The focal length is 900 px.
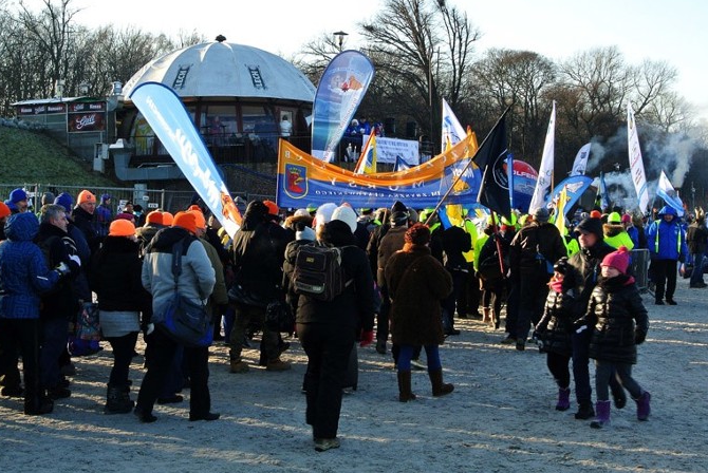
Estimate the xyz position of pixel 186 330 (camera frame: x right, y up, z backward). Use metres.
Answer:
(-1.35, -0.76, -7.29)

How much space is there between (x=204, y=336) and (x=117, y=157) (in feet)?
118

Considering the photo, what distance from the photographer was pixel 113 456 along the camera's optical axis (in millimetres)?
6550

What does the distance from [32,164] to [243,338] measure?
32.2 meters

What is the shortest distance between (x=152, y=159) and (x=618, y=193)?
33.6 metres

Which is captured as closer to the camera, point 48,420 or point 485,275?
point 48,420

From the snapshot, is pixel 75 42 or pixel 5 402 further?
pixel 75 42

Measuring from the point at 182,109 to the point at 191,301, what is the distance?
11.0 ft

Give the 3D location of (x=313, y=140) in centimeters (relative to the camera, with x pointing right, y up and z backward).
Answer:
(-73, 171, -1607)

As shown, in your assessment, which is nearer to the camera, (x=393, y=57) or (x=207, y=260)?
(x=207, y=260)

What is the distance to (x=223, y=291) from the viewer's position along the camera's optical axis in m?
8.00

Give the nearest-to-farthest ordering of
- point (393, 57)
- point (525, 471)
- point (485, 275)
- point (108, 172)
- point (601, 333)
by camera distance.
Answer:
point (525, 471), point (601, 333), point (485, 275), point (108, 172), point (393, 57)

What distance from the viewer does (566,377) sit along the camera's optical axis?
8108mm

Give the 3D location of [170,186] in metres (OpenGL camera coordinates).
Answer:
(-8.22, 2.25, -40.32)

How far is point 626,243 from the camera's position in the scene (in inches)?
540

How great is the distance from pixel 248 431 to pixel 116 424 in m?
1.14

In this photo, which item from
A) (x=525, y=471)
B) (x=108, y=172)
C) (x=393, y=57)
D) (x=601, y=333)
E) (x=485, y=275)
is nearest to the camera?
(x=525, y=471)

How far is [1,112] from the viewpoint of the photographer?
5629 cm

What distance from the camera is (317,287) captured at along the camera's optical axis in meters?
6.75

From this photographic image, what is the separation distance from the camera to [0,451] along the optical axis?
21.8ft

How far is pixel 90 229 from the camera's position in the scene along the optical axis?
982 cm

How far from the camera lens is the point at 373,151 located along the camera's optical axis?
16.7 metres

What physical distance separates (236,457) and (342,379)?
960mm
